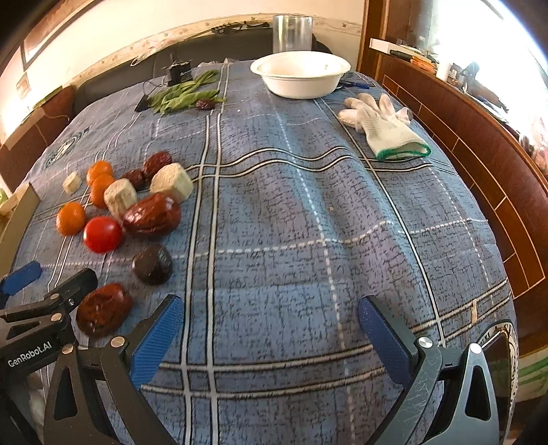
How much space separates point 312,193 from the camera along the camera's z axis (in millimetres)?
151

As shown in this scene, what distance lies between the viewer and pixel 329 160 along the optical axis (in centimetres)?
17.0

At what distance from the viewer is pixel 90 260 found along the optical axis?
4.89 inches

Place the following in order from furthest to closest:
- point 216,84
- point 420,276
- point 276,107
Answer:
1. point 216,84
2. point 276,107
3. point 420,276

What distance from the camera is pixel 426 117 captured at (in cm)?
42.7

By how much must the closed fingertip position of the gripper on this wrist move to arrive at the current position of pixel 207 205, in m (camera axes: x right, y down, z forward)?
(-0.048, -0.059, 0.021)

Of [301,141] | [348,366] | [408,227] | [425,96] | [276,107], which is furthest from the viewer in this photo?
[425,96]

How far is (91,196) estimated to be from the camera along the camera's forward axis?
13.9 cm

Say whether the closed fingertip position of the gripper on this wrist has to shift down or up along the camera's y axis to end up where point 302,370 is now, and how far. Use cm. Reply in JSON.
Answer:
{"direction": "down", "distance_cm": 3.2}

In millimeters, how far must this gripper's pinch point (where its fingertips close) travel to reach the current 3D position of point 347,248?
56

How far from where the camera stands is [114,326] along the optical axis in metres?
0.089

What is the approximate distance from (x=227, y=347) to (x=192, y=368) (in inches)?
0.92

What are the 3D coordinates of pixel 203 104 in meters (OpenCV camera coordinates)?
(-0.093, -0.183, 0.239)

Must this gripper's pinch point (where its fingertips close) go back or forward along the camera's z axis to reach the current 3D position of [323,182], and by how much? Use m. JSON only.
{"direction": "forward", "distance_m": 0.033}

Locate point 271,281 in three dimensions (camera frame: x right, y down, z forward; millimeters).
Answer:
(0, 26, 119)

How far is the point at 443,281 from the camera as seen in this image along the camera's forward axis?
0.110m

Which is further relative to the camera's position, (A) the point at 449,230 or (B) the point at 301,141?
(B) the point at 301,141

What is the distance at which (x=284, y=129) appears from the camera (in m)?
0.198

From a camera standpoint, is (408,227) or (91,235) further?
(408,227)

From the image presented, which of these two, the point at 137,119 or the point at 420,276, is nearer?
the point at 420,276

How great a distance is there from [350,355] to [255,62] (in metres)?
0.379

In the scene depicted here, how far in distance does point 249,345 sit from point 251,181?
0.386 feet

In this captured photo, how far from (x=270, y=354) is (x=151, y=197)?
0.120 metres

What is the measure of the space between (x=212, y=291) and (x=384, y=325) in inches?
3.61

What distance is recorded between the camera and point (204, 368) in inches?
3.55

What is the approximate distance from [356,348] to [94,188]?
23.7 centimetres

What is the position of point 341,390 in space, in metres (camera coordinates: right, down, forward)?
(0.037, 0.080, 0.083)
